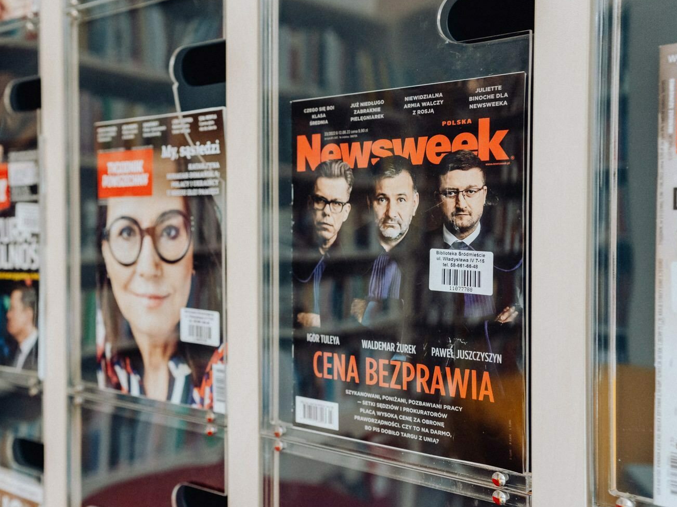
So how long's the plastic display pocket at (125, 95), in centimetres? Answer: approximately 38.4 centimetres
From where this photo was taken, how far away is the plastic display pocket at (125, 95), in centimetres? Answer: approximately 100.1 centimetres
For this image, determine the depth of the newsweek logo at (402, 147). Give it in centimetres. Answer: approximately 80.3 centimetres
